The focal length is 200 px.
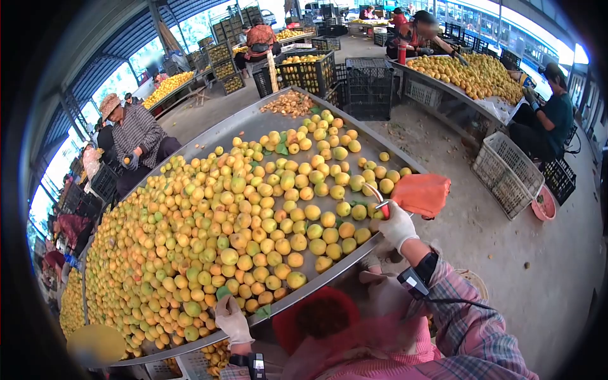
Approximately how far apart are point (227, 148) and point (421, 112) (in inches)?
62.95

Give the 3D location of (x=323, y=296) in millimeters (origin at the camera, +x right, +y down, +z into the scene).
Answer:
(14, 415, 695)

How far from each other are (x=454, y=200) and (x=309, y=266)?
97.2cm

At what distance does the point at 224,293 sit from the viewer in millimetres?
447

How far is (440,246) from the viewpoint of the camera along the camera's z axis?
33.23 inches

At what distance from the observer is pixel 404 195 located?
528mm

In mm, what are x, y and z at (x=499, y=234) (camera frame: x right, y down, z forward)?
(1122, 266, 796)

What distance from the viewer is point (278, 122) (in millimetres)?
941

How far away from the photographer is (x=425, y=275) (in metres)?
0.31

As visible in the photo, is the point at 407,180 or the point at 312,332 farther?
the point at 312,332

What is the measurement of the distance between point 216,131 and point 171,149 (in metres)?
0.35

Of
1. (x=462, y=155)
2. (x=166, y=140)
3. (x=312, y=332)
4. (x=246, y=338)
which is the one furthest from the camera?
(x=462, y=155)

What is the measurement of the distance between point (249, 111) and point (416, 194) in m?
1.02

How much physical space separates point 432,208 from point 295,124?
2.382 feet

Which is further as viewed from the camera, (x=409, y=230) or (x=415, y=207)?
(x=415, y=207)

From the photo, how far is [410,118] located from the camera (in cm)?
145.8

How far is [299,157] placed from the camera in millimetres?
783

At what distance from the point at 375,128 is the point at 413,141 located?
314mm

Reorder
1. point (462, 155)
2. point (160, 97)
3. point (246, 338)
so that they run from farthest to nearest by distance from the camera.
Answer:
1. point (160, 97)
2. point (462, 155)
3. point (246, 338)

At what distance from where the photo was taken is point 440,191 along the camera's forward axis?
471 millimetres

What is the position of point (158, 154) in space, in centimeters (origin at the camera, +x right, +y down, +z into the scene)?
(-116.4, -26.6, 102.9)

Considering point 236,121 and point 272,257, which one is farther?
point 236,121

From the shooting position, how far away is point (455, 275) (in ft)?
0.93
